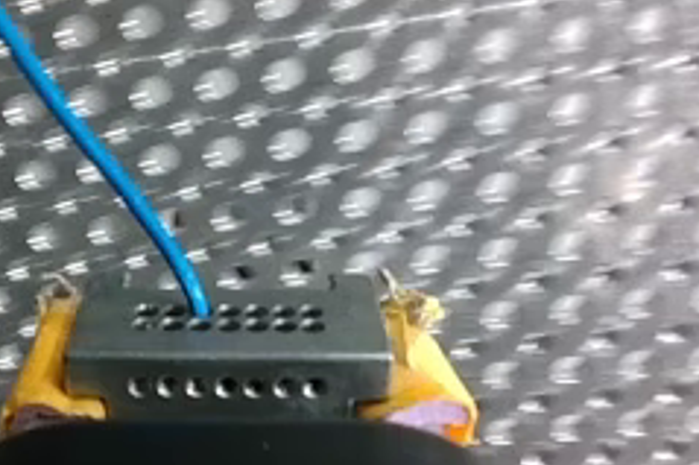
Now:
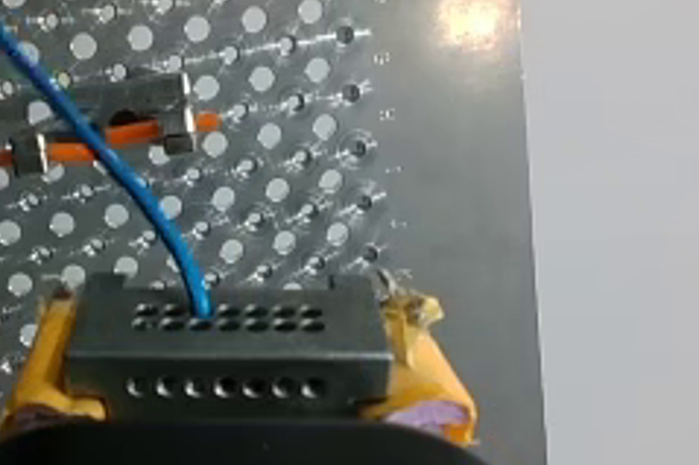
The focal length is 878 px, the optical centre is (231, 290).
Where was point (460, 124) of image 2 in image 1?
out of view
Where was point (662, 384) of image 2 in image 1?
out of view
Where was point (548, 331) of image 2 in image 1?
out of view
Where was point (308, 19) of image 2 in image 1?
out of view
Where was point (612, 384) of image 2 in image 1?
out of view
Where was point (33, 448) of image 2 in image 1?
on the gripper
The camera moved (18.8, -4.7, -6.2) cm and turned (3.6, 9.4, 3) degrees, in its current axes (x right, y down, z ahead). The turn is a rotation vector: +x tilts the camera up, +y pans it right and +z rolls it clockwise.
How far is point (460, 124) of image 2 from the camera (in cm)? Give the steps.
Match in image 1: out of view, so can't triangulate
Depth: about 35.0 cm
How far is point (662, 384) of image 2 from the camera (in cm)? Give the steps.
Match in image 1: out of view, so can't triangulate
Depth: about 41.7 cm
